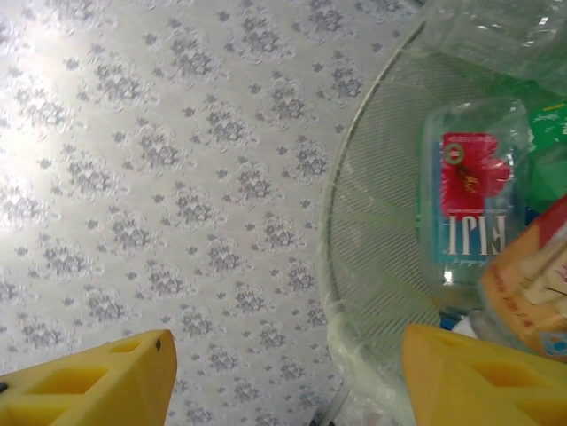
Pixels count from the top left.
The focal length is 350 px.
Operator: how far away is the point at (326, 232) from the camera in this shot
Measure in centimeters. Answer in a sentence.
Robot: From where the picture was taken, the point at (326, 232) is about 28.7 centimeters away.
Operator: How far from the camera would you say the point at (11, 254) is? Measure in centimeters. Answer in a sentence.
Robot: Looking through the camera, the point at (11, 254) is about 41.7 centimeters away.
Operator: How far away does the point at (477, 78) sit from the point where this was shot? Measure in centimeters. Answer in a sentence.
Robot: The point at (477, 78) lies at roughly 28.3 centimeters from the camera.
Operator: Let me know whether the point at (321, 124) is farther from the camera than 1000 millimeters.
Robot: No
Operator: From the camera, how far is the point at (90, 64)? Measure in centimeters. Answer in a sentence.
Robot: From where the picture was taken, the point at (90, 64) is about 37.4 centimeters away.
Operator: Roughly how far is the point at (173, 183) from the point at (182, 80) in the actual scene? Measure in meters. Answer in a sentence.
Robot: The estimated distance from the point at (182, 80) to the point at (173, 183) is 0.126 meters.
